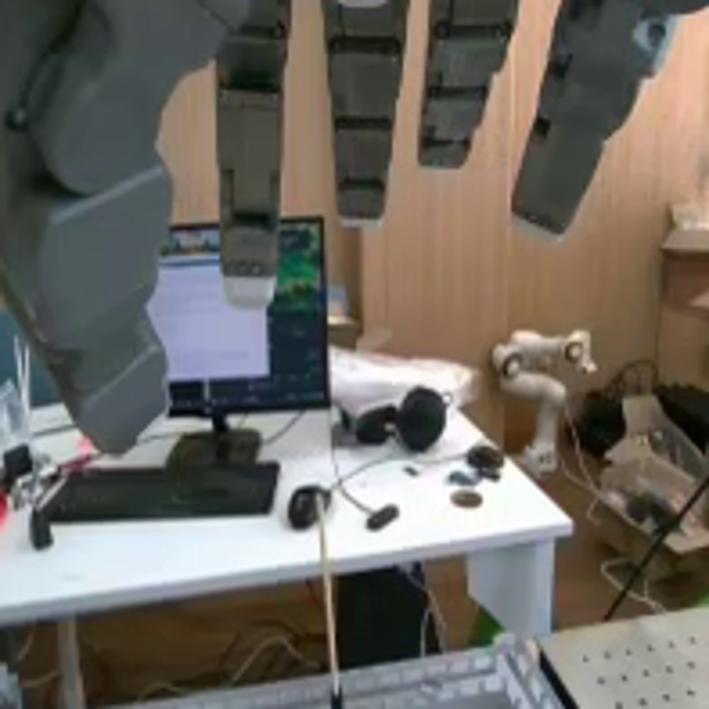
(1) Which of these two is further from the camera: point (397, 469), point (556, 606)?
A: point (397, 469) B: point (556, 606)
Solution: B
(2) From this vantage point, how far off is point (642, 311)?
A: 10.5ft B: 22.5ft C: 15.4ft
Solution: A
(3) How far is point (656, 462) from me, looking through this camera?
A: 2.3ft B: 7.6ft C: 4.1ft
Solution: B
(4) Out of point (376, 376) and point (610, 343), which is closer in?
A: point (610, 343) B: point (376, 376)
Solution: B
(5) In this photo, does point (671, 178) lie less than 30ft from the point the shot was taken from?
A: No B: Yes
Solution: B
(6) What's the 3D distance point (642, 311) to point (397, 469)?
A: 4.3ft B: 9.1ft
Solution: B
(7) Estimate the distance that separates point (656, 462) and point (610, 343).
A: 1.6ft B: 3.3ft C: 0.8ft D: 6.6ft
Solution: B
